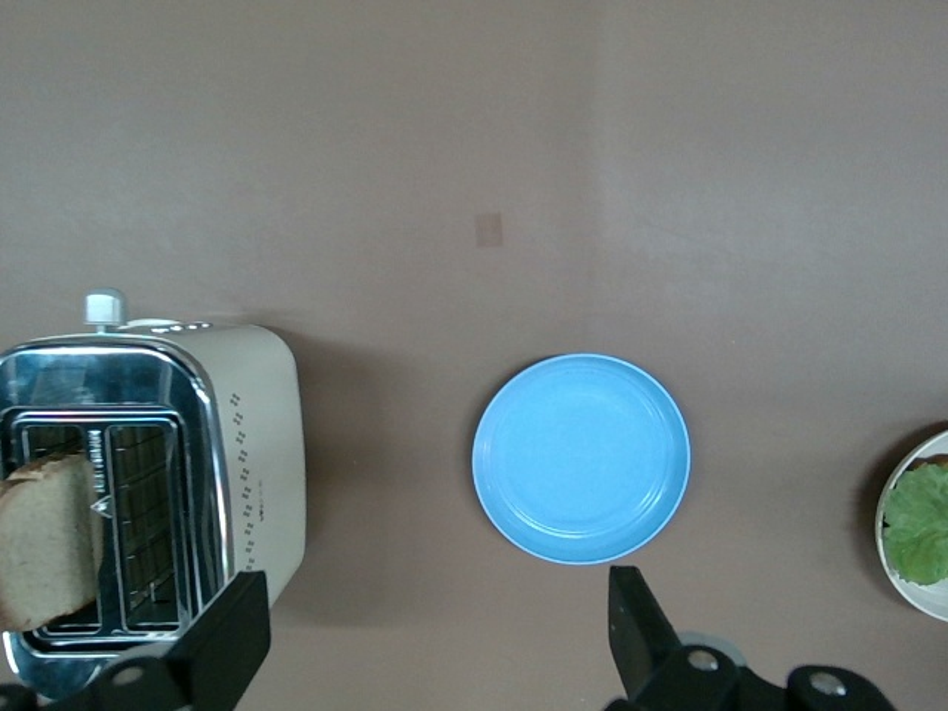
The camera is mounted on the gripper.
- Does the green lettuce leaf fall short of being as close to the camera as the toaster?
- Yes
- Which way would a fan aimed from the toaster at the green lettuce leaf push the air, right or left as seen by the camera?
- Right
- In a photo editor, should I drag the green lettuce leaf right or left to bring it horizontally closer to the toaster?
- Left
